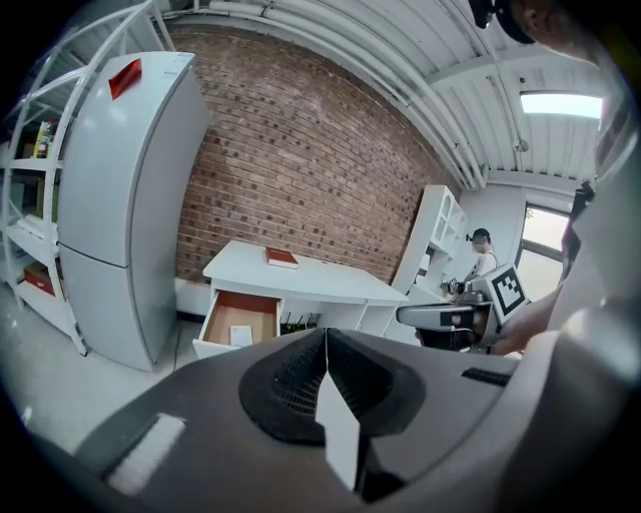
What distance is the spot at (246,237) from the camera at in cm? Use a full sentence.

Judging by eye, the spot at (246,237) is 105 cm from the camera.

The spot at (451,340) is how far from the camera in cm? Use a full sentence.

The distance between the lens and the spot at (451,340) is 17 cm.

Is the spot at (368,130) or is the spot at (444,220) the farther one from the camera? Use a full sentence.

Seen from the camera, of the spot at (368,130) and the spot at (444,220) the further one is the spot at (444,220).

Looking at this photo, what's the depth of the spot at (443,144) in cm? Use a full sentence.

In camera coordinates, the spot at (443,144) has a depth of 140 cm.

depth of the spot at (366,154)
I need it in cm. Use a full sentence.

Seen from the camera, the spot at (366,154) lies at a depth of 122 cm.

